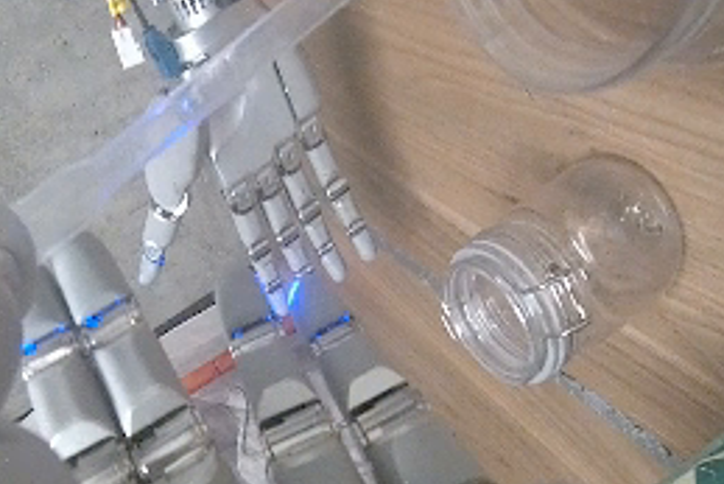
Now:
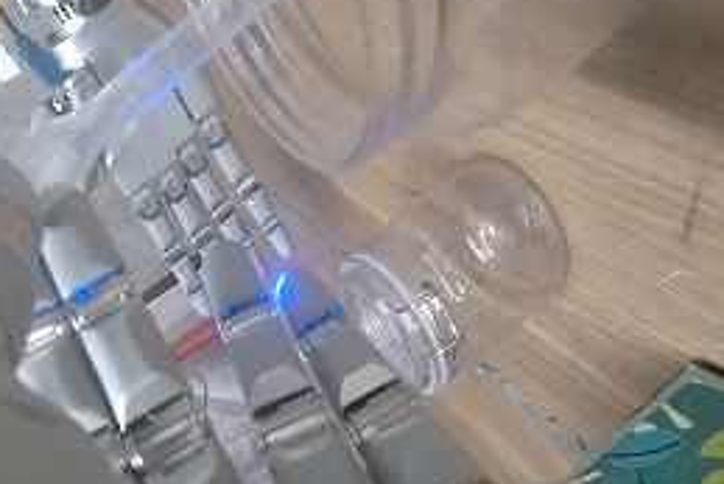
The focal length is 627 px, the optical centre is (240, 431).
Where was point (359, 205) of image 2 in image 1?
[441, 215]
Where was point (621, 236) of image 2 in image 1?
out of view
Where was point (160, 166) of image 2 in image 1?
[259, 162]
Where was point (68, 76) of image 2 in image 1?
[187, 68]
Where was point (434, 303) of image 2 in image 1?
[563, 283]
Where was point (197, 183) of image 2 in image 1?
[290, 182]
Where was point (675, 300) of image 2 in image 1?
out of view
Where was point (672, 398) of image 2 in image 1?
out of view
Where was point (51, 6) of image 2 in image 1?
out of view
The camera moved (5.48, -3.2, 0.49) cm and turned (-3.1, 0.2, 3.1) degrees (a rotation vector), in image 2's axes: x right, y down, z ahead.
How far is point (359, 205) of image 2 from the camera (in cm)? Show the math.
Same point in image 1: (441, 215)
Lens distortion: small, but non-square pixels can throw off triangulation
Depth: about 46.7 cm
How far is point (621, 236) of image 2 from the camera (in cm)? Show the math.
Same point in image 1: out of view, so can't triangulate
Depth: about 25.6 cm
